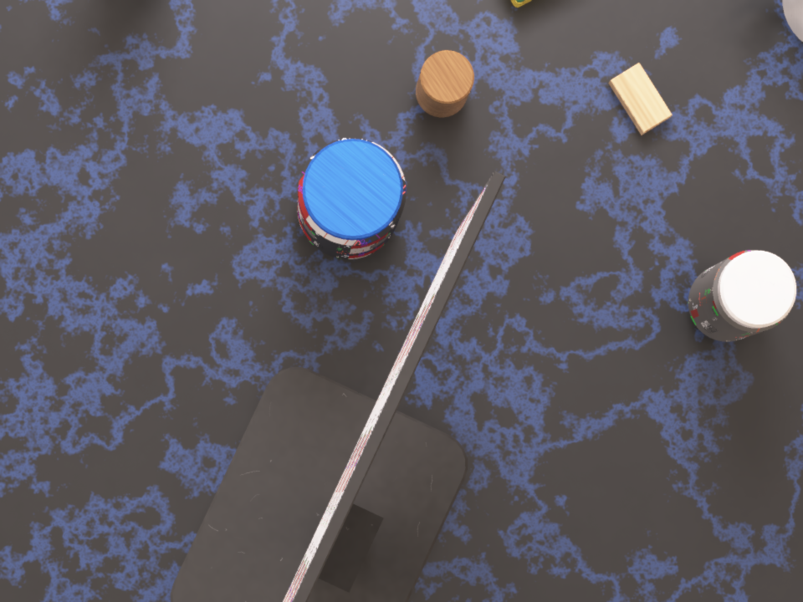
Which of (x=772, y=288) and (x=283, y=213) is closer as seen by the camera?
(x=772, y=288)

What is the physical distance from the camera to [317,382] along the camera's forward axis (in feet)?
6.63

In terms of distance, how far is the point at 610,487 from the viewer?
2035 mm

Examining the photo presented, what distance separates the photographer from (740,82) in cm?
206.4

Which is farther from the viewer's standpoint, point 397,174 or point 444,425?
point 444,425

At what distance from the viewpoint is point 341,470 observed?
2.02m

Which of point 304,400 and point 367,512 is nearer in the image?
point 367,512

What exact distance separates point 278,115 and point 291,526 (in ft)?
1.06

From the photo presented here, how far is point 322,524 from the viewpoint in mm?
1769

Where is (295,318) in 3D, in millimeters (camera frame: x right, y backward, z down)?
(-83, -2034, 14)

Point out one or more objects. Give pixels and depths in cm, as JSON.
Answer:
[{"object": "block", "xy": [640, 99], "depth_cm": 204.3}, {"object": "jar", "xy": [742, 296], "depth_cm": 190.5}]

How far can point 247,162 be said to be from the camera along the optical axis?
6.696 ft

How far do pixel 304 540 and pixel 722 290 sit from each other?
1.248 feet

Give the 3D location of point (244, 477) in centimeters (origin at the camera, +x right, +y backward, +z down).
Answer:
(-12.1, -201.2, 13.6)

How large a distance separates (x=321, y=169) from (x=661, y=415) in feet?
1.15

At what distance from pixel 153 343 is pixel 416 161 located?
25.1 cm

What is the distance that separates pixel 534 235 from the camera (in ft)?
6.72

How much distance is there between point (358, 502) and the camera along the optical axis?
2.02 m
